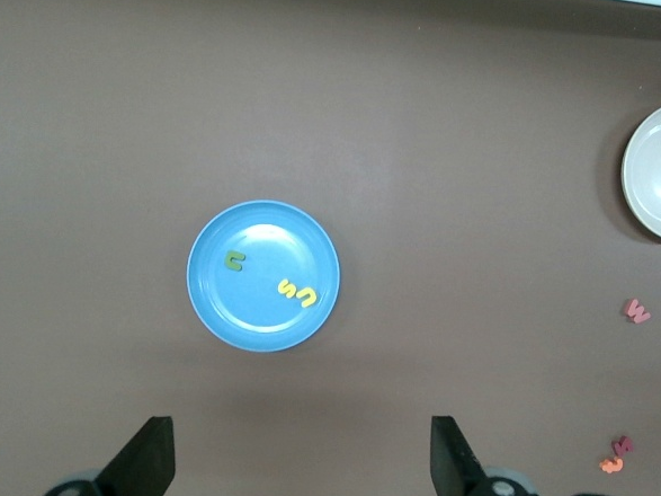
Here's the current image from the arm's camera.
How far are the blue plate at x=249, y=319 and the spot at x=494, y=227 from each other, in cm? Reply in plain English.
The Euclidean distance from the blue plate at x=249, y=319 to the spot at x=494, y=227 measures 36.2cm.
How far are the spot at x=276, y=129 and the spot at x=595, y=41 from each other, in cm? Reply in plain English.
The Euclidean distance from the spot at x=276, y=129 to the spot at x=595, y=41 measures 46.6cm.
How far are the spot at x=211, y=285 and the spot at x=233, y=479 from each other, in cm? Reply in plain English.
The Euclidean distance from the spot at x=211, y=285 to the spot at x=233, y=479 measures 27.0cm.
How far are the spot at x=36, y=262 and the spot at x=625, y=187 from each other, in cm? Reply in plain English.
The Euclidean distance from the spot at x=36, y=262 to the spot at x=625, y=187 measures 80.5cm.
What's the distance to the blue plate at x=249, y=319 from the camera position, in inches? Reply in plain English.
Measured from the camera, the blue plate at x=249, y=319 is 22.9in away.
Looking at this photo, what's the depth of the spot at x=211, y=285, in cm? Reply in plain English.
The spot at x=211, y=285 appears at a camera distance of 57.9cm.
